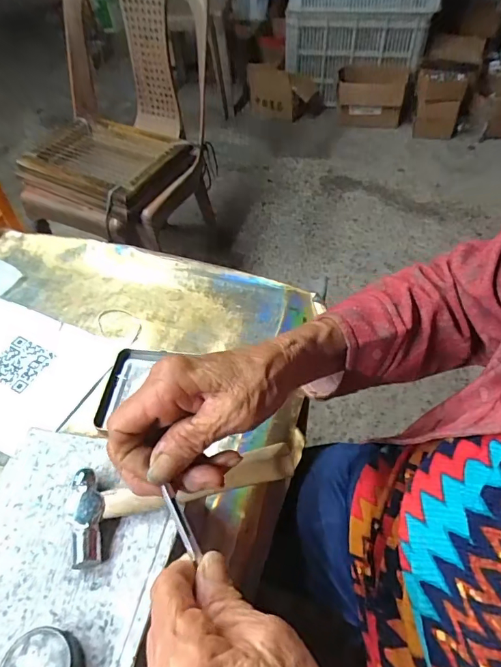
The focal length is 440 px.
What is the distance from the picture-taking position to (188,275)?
557mm

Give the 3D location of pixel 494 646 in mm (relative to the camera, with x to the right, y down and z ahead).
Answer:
(120, 155, 217)

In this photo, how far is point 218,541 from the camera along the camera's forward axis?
0.368 m

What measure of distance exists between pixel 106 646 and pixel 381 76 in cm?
230.5

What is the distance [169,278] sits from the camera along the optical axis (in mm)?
559

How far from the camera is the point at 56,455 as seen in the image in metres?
0.330

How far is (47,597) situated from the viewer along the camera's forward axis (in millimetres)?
269

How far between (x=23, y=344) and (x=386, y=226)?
1.289 m

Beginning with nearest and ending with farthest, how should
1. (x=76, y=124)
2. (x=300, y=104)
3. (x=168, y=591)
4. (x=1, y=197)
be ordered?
(x=168, y=591) < (x=76, y=124) < (x=1, y=197) < (x=300, y=104)

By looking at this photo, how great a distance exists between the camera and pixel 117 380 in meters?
0.466

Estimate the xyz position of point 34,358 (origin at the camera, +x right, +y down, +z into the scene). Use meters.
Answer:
(-0.241, 0.028, 0.489)

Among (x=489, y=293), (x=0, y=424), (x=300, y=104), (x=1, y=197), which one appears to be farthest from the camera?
(x=300, y=104)

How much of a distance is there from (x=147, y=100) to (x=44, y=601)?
1311 millimetres

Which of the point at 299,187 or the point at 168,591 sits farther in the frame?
the point at 299,187

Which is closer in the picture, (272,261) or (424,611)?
(424,611)

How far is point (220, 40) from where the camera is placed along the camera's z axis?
246.4cm

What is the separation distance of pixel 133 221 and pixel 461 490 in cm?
89.5

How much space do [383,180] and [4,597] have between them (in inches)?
70.02

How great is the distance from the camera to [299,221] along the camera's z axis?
5.194ft

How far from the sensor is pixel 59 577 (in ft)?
0.905

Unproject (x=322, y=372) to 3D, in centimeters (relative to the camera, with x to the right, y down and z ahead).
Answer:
(5.1, 2.7, 30.8)

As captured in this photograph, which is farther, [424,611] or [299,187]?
[299,187]

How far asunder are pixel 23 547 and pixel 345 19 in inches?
97.14
